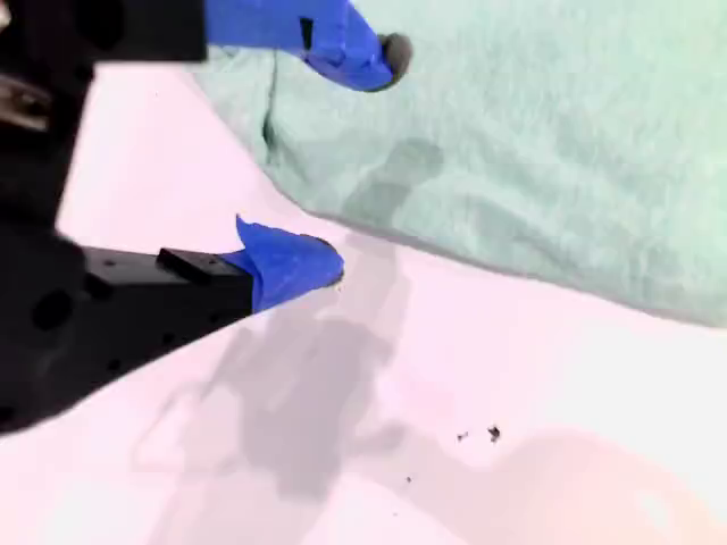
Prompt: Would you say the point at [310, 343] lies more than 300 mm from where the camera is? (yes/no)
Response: no

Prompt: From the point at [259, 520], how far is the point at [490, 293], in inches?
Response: About 4.0 in, straight-line.

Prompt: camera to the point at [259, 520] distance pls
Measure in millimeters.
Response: 150 mm from the camera.

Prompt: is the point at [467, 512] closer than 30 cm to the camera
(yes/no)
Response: yes

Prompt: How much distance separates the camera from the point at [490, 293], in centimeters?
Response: Depth: 13.9 cm.

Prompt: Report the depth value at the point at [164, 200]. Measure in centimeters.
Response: I'd say 21.4 cm.

